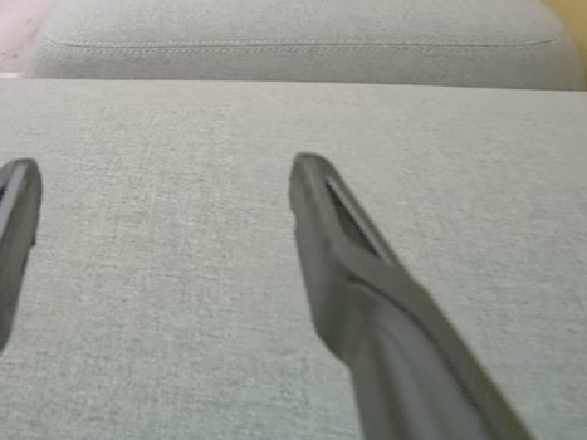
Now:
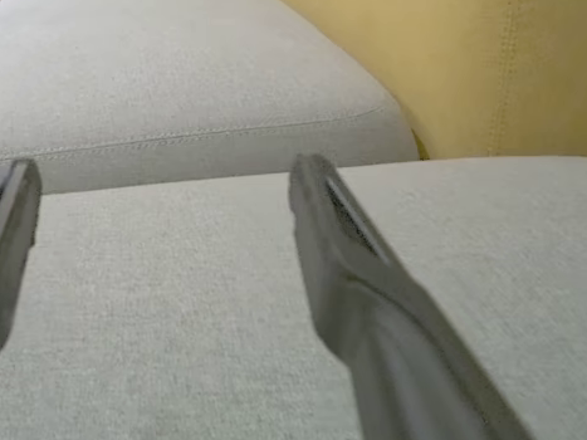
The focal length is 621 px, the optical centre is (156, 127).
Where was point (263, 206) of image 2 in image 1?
[446, 111]
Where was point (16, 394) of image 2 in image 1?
[213, 239]
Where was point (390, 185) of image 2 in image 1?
[585, 108]
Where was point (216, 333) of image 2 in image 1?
[413, 216]
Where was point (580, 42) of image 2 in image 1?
out of view
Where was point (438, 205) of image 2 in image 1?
out of view
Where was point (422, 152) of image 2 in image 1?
out of view
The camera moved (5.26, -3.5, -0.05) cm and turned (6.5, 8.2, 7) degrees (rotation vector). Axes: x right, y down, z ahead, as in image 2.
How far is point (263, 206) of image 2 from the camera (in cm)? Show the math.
In image 1: (446, 111)
Lens distortion: small
Corrected for the turn = (446, 111) rotated by (-6.5, -8.2, -7) degrees = (344, 152)
Shift in x = 344 - 263 = 81 px
Pixels from centre = 344 - 156 = 188 px
Depth = (focal length * move right - pixels from centre * move ahead) / shift = (621 * 5.26 - 188 * (-0.05)) / 81 = (3266.46 - (-9.4)) / 81 = 3275.86 / 81 = 40.4 cm
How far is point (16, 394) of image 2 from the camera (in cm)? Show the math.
In image 1: (213, 239)
Lens distortion: small
Corrected for the turn = (213, 239) rotated by (-6.5, -8.2, -7) degrees = (142, 310)
Shift in x = 142 - 16 = 126 px
Pixels from centre = 142 - 156 = -14 px
Depth = (focal length * move right - pixels from centre * move ahead) / shift = (621 * 5.26 - (-14) * (-0.05)) / 126 = (3266.46 - 0.7) / 126 = 3265.76 / 126 = 25.9 cm
